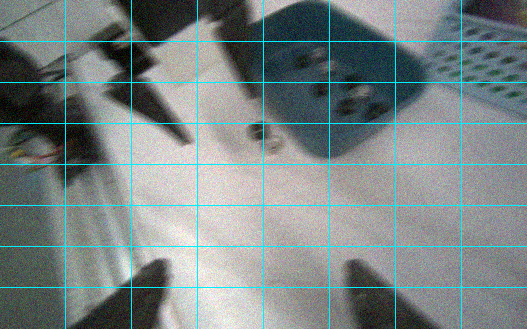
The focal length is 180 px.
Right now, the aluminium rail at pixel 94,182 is 33 centimeters from the gripper tips.
